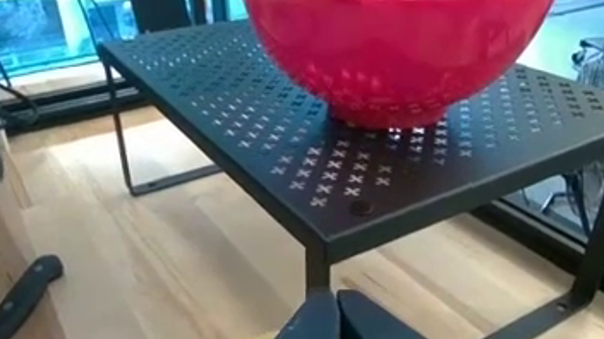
Operator: how far away is the red bowl at 398,9 from the camera in this shot
Use centimetres.
Robot: 21
Operator: checking depth order, the spot at pixel 105,238 or the spot at pixel 529,79 nearer the camera?
Robot: spot at pixel 529,79
Operator: From where this photo was taken, how far away is the spot at pixel 146,83 in centimetres?
Robot: 35
